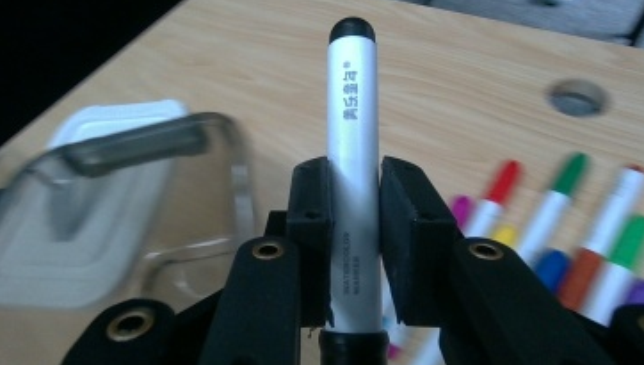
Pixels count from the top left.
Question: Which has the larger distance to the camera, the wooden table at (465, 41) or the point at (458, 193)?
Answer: The wooden table at (465, 41).

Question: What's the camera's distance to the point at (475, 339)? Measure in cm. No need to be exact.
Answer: That's 6 centimeters.

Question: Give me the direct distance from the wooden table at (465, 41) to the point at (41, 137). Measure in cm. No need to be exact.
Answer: Approximately 52 centimeters.

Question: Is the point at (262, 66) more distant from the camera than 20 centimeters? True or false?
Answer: true

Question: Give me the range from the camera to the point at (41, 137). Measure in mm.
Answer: Depth: 473 millimeters.

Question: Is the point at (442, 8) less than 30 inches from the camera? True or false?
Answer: false

